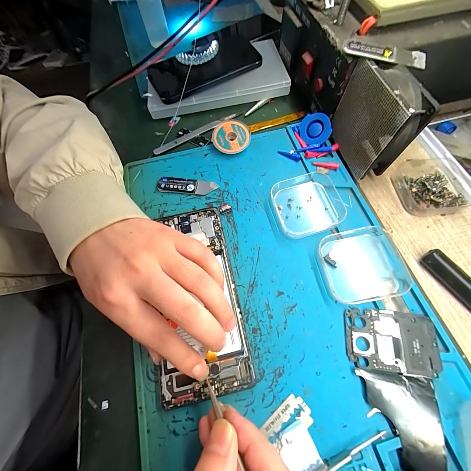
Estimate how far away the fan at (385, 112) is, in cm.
21.8
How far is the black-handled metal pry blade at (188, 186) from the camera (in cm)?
24.9
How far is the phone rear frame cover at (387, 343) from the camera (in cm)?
17.7
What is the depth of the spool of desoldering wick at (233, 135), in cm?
26.3
